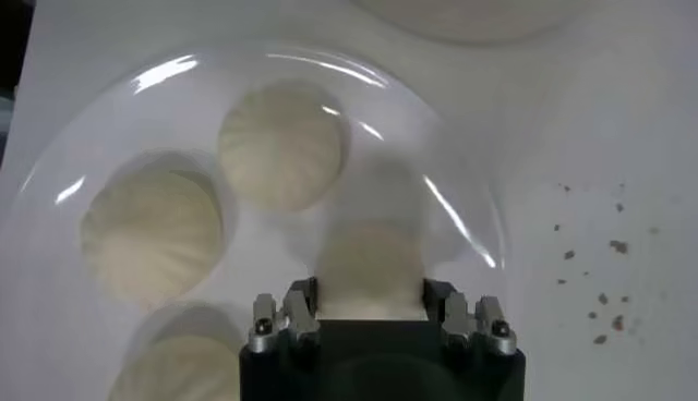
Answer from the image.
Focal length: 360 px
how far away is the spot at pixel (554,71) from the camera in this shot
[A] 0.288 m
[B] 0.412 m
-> [A]
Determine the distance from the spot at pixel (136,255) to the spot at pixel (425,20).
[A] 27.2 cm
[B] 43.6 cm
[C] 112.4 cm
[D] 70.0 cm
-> [A]
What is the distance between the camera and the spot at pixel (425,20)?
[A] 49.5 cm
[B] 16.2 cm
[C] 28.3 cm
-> [C]
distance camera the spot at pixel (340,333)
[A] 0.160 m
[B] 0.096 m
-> [A]
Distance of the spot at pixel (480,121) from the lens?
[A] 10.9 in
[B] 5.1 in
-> [A]
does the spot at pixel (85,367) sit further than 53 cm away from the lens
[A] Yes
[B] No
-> [B]
